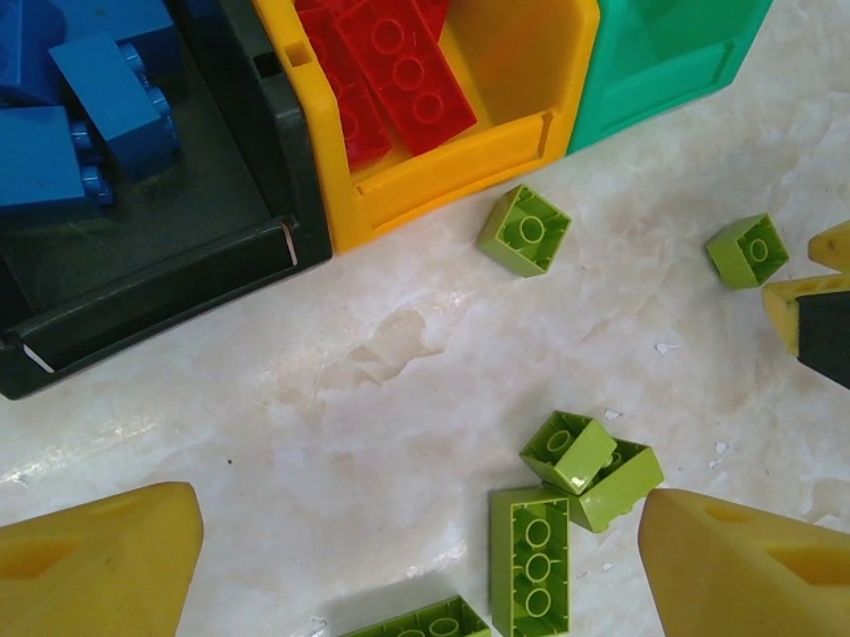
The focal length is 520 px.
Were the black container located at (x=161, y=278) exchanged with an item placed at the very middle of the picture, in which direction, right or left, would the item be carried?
Left
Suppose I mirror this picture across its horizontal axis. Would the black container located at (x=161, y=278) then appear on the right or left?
Left
